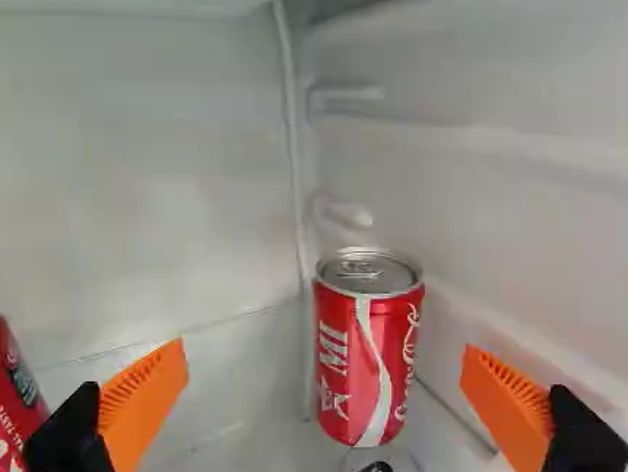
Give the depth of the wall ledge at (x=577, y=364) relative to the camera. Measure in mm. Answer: Around 136 mm.
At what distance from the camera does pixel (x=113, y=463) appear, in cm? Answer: Maybe 11.2 cm.
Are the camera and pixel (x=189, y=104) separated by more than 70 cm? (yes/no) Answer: No
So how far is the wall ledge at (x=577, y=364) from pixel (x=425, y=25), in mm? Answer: Roughly 174 mm in a straight line.
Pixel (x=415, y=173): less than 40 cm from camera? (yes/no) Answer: Yes
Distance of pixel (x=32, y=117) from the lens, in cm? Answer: Estimated at 23.9 cm.
